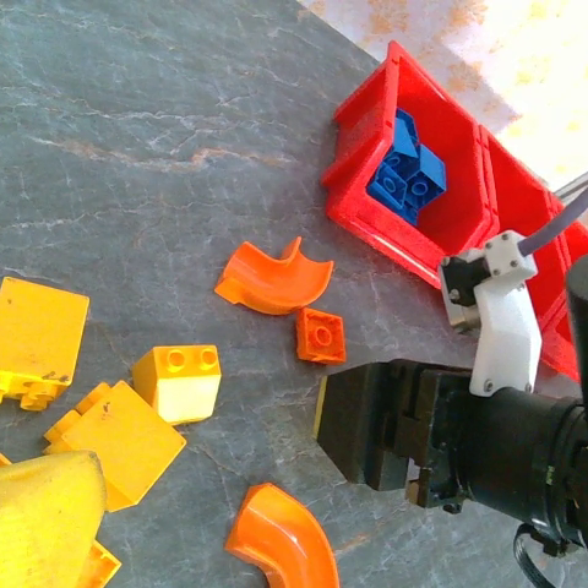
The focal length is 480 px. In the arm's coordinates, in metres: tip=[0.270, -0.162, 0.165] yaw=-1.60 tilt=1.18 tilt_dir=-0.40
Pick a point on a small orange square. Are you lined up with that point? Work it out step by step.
Small orange square: pixel (320, 330)
Spot straight below the gripper: (84, 542)
Offset right in the picture: about 0.108 m
Offset up in the picture: about 0.130 m
Picture right, in the arm's axes = (cos(yaw), sin(yaw)) = (cos(-1.60), sin(-1.60)) = (-0.029, -1.000)
Picture up, in the arm's axes = (-sin(yaw), cos(yaw)) = (1.000, -0.029)
Move = offset right * picture right + offset up * picture up = 0.108 * (-0.029, -1.000) + 0.130 * (1.000, -0.029) = (0.127, -0.112) m
New position = tip + move = (0.270, -0.162) + (0.127, -0.112) = (0.397, -0.274) m
Length of the move = sqrt(0.127^2 + (-0.112)^2) = 0.169 m
Lined up (within 0.02 m)? 0.169 >= 0.02, so no
